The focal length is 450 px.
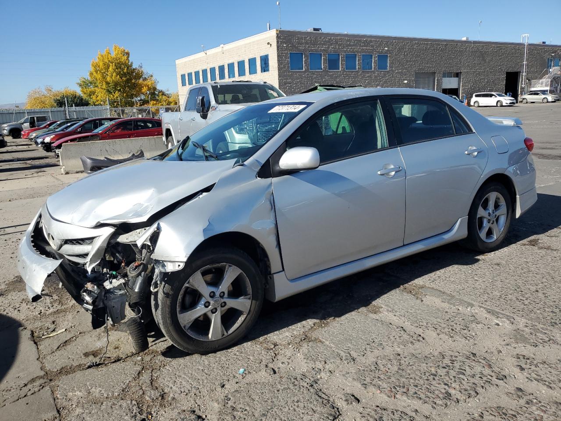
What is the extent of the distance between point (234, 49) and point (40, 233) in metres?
47.0

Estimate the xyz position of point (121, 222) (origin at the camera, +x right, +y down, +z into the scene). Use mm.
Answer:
(-1057, 77, 3018)

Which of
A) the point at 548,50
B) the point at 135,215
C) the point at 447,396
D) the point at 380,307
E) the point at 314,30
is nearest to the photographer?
the point at 447,396

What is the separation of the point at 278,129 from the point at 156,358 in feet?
6.32

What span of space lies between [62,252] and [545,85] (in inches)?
2652

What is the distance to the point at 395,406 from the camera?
252cm

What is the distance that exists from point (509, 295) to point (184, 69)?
192 feet

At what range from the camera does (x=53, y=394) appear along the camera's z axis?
2820mm

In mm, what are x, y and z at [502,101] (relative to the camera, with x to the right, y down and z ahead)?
(22591, -11062, 46188)

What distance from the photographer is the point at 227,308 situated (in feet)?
10.5

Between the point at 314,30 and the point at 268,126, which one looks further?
the point at 314,30

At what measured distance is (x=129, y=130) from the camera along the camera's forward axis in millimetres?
18938

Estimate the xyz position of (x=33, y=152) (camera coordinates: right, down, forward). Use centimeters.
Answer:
(-1296, -302, 2383)

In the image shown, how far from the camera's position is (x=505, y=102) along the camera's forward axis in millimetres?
45906

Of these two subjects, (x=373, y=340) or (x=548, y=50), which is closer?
(x=373, y=340)

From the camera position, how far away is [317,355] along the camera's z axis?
3076 mm

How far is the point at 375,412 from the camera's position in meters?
2.48

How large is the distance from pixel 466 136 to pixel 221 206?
8.92ft

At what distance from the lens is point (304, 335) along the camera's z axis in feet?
11.0

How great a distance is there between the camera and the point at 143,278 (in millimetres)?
2971

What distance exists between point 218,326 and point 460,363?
1597 millimetres

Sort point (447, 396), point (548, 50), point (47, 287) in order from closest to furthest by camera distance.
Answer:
1. point (447, 396)
2. point (47, 287)
3. point (548, 50)

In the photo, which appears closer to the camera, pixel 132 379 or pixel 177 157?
pixel 132 379
